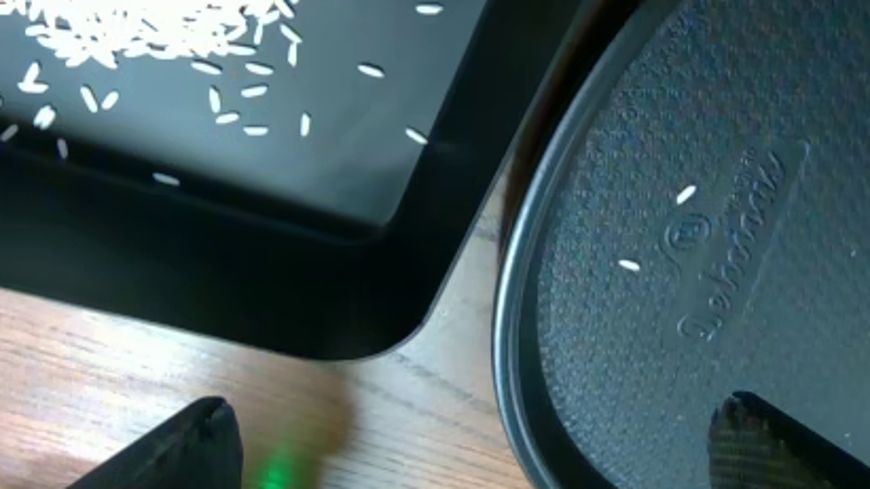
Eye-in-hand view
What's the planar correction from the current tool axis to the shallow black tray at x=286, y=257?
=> left by 2.2 inches, down by 1.4 inches
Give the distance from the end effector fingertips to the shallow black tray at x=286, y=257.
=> 4.7 inches
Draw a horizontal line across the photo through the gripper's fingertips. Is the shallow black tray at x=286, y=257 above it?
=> yes
